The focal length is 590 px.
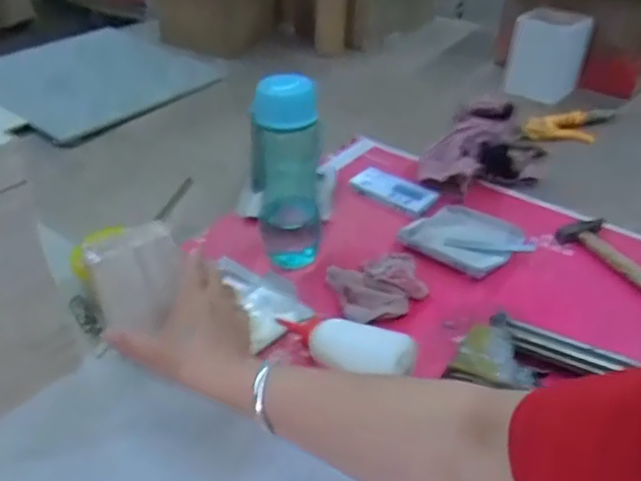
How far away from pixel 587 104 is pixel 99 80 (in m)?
1.058

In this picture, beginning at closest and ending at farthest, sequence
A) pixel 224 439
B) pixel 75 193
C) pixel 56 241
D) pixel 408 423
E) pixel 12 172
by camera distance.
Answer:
pixel 408 423
pixel 12 172
pixel 224 439
pixel 56 241
pixel 75 193

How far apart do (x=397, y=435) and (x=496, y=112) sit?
0.808m

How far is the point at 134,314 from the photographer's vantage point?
0.590 metres

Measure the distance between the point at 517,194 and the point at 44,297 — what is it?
0.681 meters

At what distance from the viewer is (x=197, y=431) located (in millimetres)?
514

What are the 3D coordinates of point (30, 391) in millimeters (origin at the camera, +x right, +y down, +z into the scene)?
(-271, 141, 548)

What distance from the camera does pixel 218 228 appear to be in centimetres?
81.5

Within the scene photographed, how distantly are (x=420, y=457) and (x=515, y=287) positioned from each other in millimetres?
419

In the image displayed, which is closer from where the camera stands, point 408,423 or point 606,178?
point 408,423

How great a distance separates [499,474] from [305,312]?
0.376 m

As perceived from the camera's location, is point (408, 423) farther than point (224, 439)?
No

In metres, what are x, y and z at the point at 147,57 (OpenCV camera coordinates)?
(-0.385, -0.405, 1.318)

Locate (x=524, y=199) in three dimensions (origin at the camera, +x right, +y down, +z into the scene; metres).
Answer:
(0.308, -0.062, 0.898)

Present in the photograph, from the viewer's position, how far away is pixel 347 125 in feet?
5.469

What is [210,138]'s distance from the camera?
102.8 centimetres

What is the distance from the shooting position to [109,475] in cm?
49.3

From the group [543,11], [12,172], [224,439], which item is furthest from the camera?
[543,11]

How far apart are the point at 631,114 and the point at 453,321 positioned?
0.715 metres

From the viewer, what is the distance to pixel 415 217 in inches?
32.89

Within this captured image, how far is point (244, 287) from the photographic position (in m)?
0.742

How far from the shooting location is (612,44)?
3.646ft

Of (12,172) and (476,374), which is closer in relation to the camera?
(12,172)
